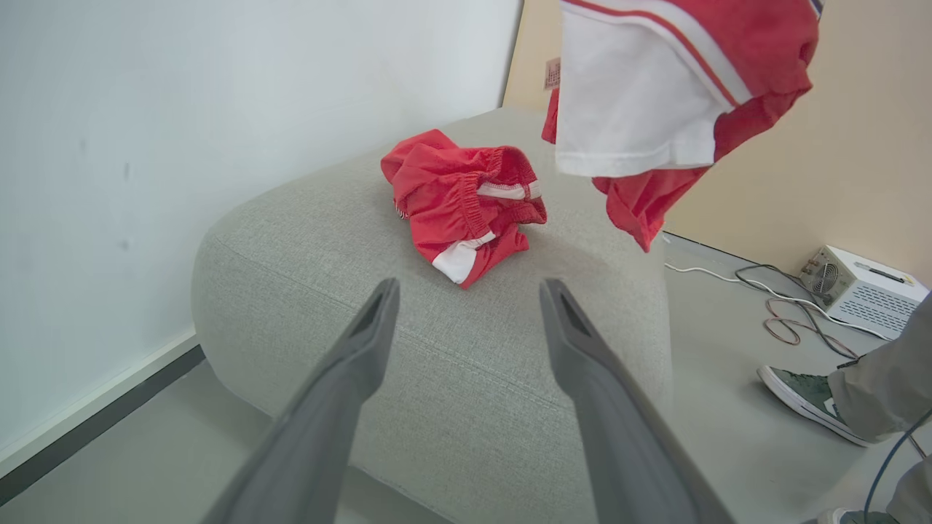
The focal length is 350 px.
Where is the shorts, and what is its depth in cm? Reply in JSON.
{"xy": [459, 196], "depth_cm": 33.7}
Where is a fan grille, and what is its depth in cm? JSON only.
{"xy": [826, 279], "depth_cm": 111.0}
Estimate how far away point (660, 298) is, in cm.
42.6
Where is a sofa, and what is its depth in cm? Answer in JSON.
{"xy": [328, 240], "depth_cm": 37.0}
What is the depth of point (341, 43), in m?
0.599
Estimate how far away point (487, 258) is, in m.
0.360
